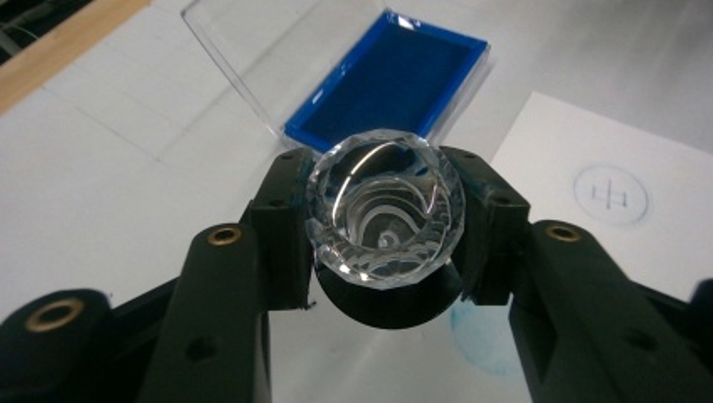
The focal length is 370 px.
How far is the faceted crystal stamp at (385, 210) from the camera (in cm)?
9.8
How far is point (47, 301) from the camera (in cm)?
6.0
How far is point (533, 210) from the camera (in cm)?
20.8
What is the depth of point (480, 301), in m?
0.09
